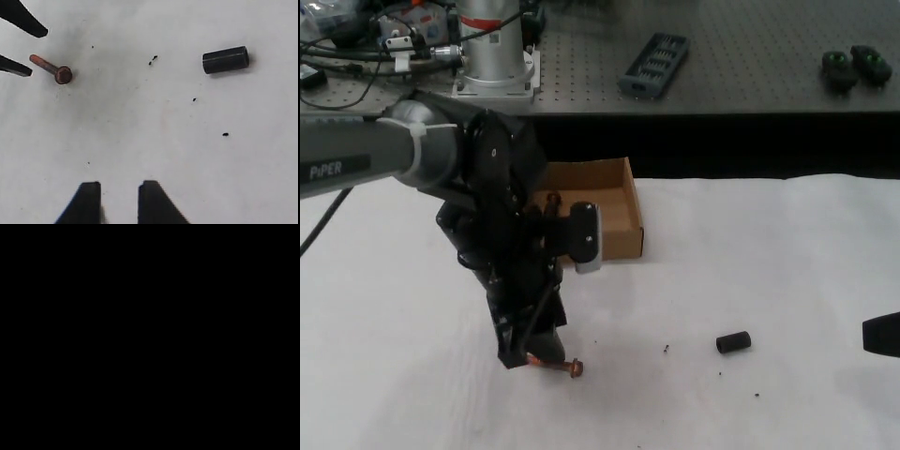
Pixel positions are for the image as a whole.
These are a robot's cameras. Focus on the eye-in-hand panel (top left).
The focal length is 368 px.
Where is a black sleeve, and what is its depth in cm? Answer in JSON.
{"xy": [225, 58], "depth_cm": 30.3}
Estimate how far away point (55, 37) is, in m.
0.441
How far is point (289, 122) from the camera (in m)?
0.281
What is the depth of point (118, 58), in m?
0.383
